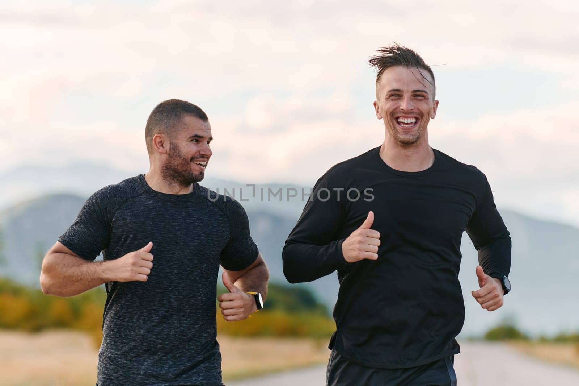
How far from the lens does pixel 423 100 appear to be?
6.66m

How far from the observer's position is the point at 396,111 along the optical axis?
6621 millimetres

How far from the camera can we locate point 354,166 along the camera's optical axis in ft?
22.0

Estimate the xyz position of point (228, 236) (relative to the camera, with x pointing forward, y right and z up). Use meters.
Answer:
(6.55, -0.31, -0.22)

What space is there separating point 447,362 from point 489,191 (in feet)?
3.92

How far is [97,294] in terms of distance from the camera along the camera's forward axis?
76.1 ft

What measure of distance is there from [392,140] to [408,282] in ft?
2.76

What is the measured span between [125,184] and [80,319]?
55.1ft

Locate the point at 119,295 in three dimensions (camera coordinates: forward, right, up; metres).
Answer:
(6.24, -0.82, -0.50)

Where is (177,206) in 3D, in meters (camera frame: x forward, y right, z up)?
(6.40, -0.56, -0.06)

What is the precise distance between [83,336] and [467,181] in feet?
54.7

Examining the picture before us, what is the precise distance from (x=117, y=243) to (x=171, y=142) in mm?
596

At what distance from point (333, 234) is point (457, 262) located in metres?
0.65

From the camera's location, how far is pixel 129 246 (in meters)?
6.16

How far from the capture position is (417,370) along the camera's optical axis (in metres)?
6.29

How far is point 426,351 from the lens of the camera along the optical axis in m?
6.28

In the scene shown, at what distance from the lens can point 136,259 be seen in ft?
18.4

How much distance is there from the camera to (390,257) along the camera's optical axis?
6.36m
